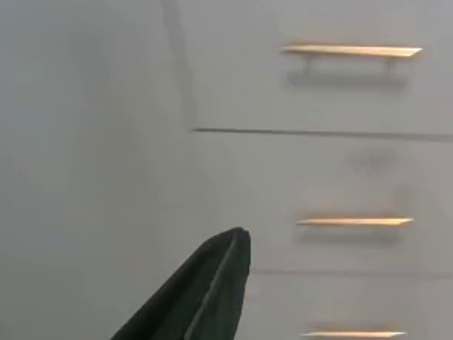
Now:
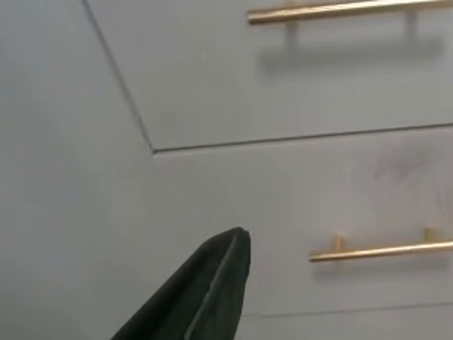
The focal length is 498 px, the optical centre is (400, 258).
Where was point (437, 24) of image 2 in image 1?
[405, 68]
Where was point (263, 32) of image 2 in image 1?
[289, 59]
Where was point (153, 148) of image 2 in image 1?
[195, 127]
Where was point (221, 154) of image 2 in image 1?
[245, 137]
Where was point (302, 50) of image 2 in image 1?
[315, 74]
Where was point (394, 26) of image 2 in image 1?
[378, 66]
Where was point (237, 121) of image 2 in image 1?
[261, 115]
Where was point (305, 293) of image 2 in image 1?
[287, 254]
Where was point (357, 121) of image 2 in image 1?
[344, 126]
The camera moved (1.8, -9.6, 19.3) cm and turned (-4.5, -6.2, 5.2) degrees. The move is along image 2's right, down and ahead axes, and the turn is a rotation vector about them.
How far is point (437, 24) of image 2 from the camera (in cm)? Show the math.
Match in image 1: (405, 68)
Lens distortion: small
Without the rotation = (405, 68) rotated by (4.5, 6.2, -5.2) degrees = (440, 18)
Disparity in y = 18 − 24 = -6 px, too small to triangulate
Estimated depth ≈ 38.7 cm
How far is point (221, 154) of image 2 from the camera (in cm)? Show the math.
Match in image 1: (245, 137)
Lens distortion: small
Without the rotation = (245, 137) rotated by (4.5, 6.2, -5.2) degrees = (288, 111)
Disparity in x = 288 − 221 = 67 px
Pixels from centre = 288 − 400 = -112 px
Depth = (focal length × move right − pixels from centre × move ahead) / disparity = (498 × 1.8 − (-112) × 19.3) / 67 = (896.4 − (-2161.6)) / 67 = 3058 / 67 = 45.6 cm
